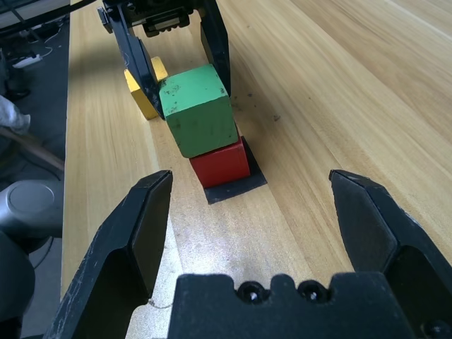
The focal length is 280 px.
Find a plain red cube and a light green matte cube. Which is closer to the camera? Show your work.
Plain red cube: at (220, 166), depth: about 20.9 cm
Light green matte cube: at (196, 107), depth: about 16.8 cm
Comparison: 16.8 < 20.9
Closer to the camera: light green matte cube
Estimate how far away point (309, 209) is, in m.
0.197
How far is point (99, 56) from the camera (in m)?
0.377
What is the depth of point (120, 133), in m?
0.282
